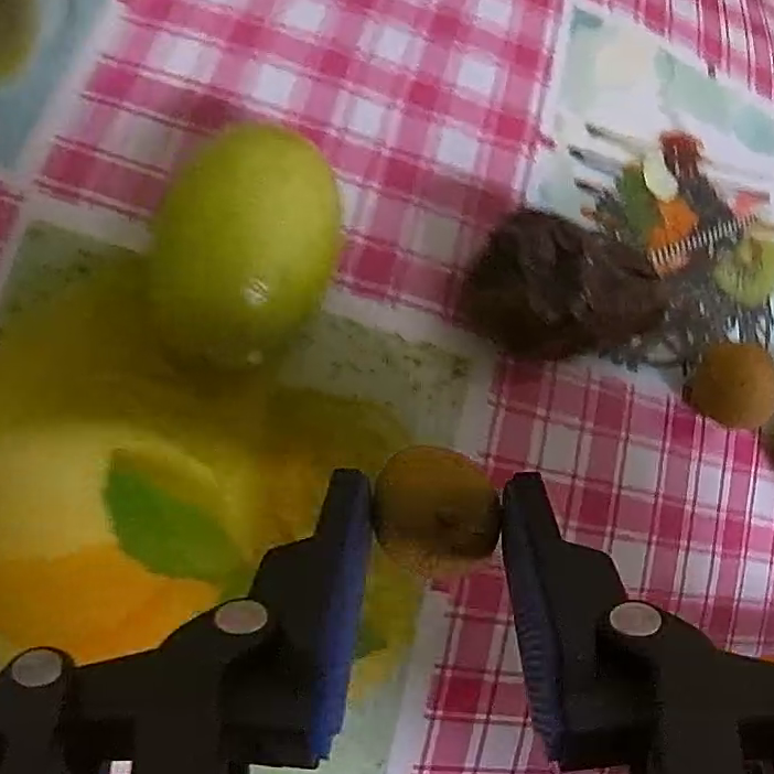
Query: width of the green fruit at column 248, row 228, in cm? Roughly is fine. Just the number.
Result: 4
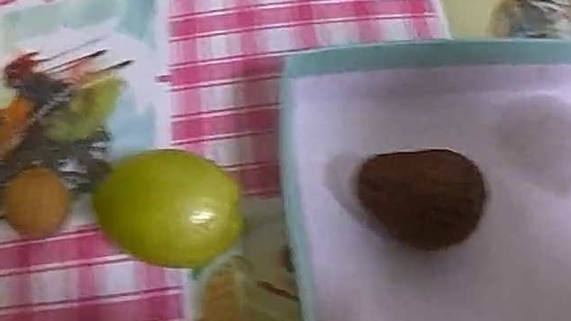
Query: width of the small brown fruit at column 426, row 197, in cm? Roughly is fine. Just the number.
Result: 4
